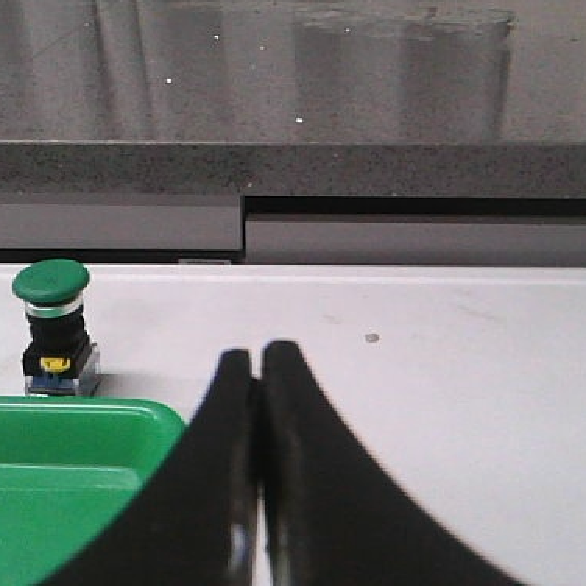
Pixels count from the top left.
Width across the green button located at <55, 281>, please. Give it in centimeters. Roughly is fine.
4 centimeters
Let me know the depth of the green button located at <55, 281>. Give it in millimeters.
389 millimeters
